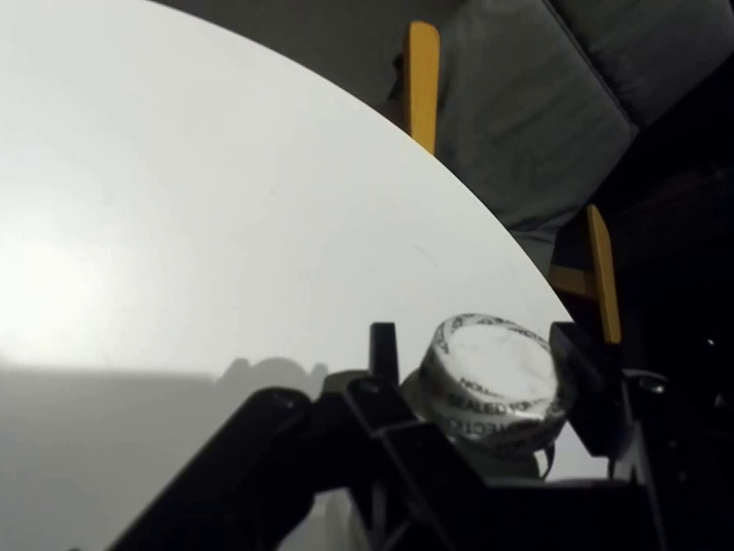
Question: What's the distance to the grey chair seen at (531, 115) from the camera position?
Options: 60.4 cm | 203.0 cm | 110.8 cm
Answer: 110.8 cm

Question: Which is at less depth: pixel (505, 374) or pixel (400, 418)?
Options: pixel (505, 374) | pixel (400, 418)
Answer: pixel (400, 418)

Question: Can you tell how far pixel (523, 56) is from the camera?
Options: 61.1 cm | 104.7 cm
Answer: 104.7 cm

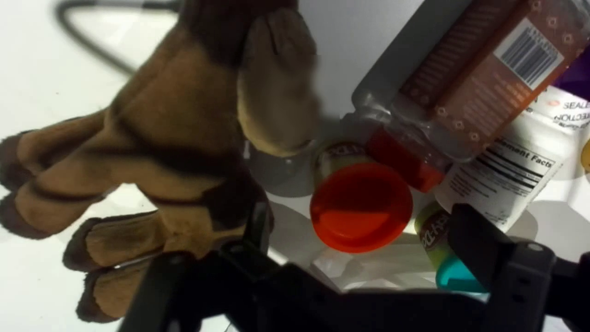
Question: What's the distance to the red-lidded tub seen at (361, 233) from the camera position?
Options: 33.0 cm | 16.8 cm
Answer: 16.8 cm

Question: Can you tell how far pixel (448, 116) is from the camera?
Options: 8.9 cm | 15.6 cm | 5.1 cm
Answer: 15.6 cm

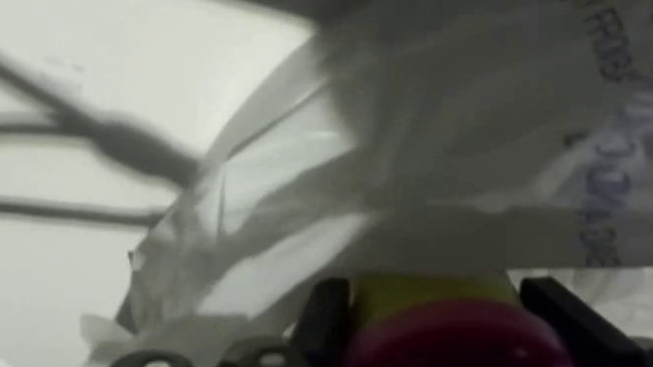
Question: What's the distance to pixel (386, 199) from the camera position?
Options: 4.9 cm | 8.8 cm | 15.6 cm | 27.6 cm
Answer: 15.6 cm

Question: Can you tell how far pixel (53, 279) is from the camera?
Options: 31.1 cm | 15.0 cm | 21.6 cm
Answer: 21.6 cm

